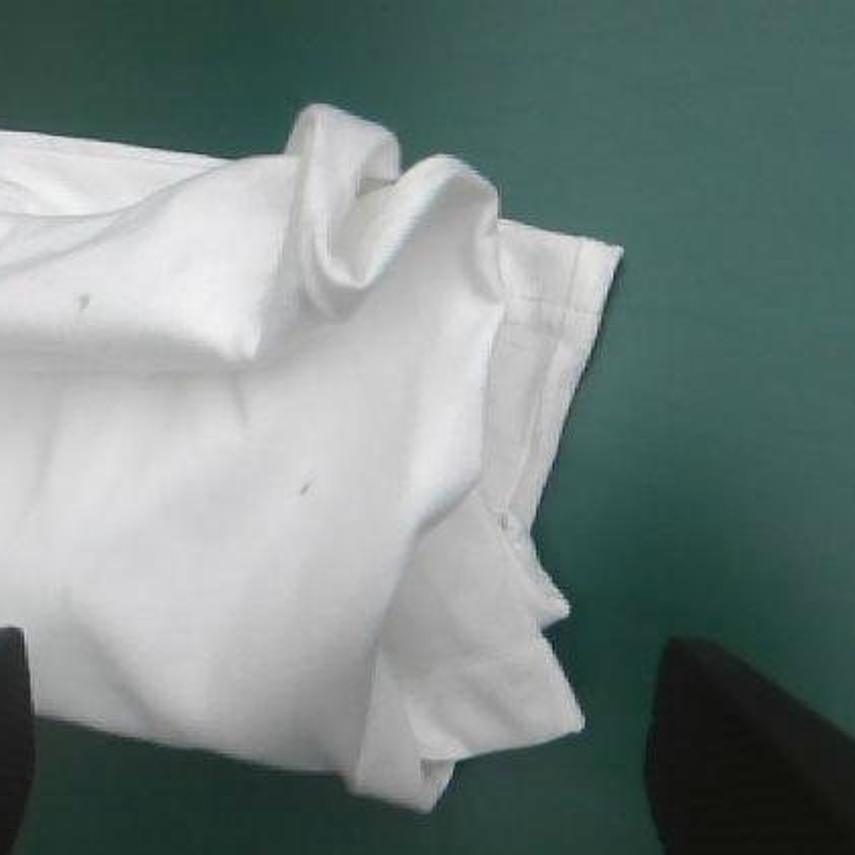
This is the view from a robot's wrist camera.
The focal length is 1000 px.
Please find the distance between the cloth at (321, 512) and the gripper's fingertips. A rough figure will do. 9 cm.
